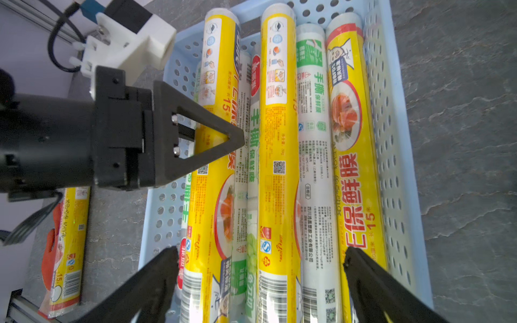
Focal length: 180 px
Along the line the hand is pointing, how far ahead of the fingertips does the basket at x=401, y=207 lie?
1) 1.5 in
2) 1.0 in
1)
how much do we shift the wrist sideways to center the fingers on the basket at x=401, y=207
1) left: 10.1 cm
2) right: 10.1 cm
2)
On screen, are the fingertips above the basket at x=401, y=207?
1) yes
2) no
2)
